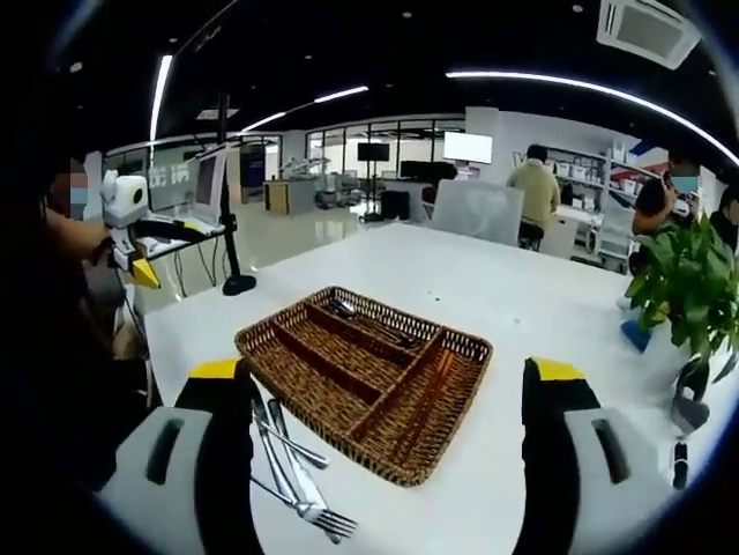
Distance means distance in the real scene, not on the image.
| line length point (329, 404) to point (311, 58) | 429.8 cm. |
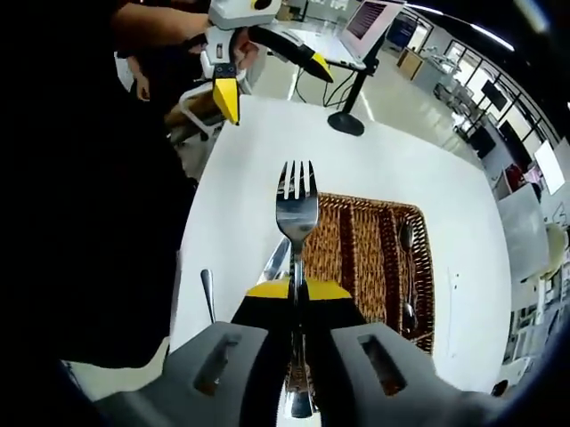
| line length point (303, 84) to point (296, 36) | 218.3 cm. |
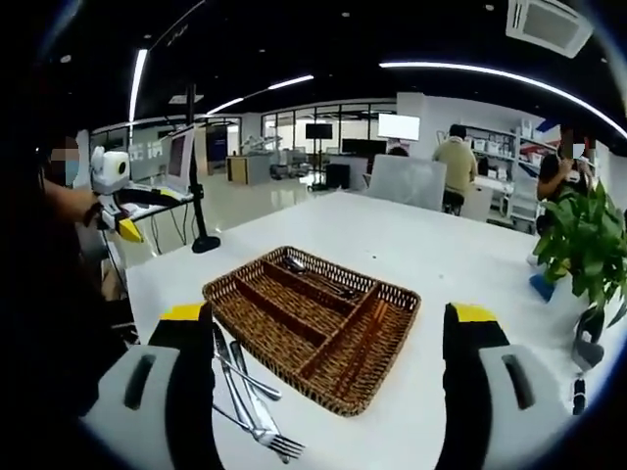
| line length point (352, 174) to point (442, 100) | 312.7 cm. |
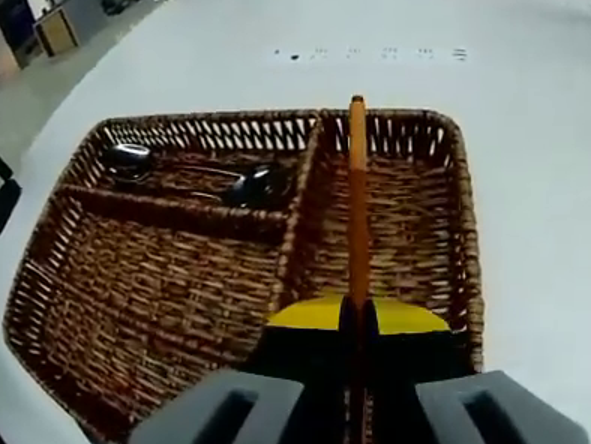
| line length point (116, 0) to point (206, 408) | 563.7 cm. |
